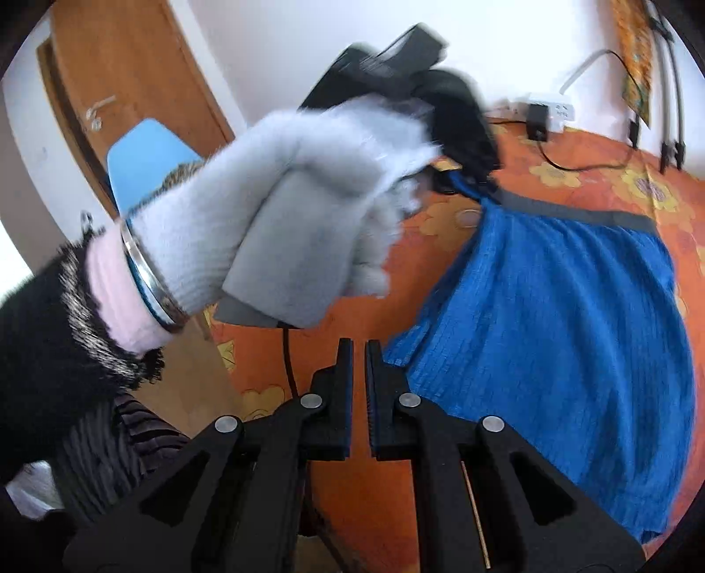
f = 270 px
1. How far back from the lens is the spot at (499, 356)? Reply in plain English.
13.5 centimetres, roughly.
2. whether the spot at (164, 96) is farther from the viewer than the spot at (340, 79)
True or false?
True.
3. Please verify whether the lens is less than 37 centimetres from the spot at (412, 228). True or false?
True.
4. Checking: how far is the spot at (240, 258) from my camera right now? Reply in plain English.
Somewhere near 8.5 centimetres.
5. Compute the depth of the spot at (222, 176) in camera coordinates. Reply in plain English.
Close to 7.9 centimetres.
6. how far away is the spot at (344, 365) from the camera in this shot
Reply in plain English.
9.6 centimetres.
